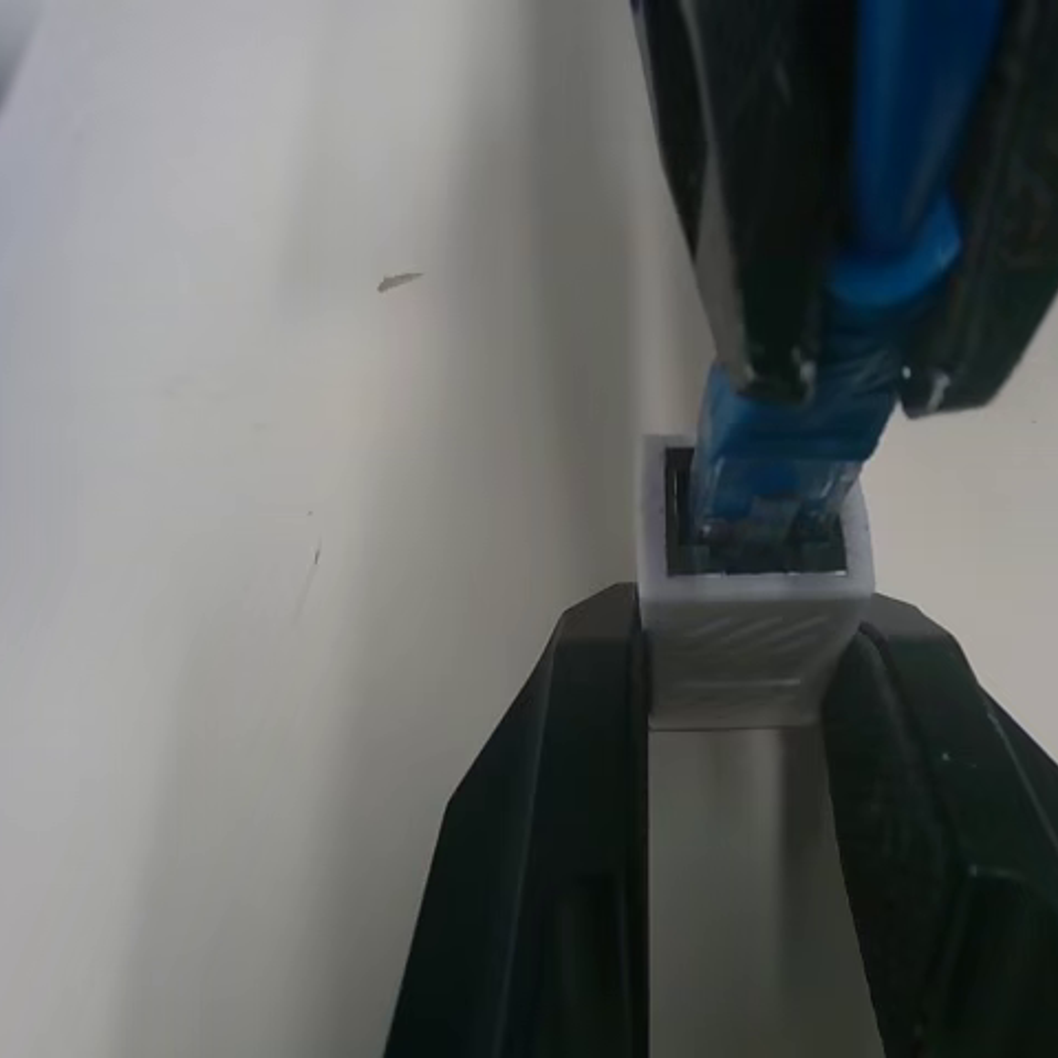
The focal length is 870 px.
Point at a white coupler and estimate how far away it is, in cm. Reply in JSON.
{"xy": [754, 591], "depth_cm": 7.6}
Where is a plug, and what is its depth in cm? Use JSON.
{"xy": [781, 474], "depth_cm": 6.8}
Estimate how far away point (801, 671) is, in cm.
8.7
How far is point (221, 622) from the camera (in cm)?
11.0
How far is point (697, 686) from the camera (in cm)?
8.9
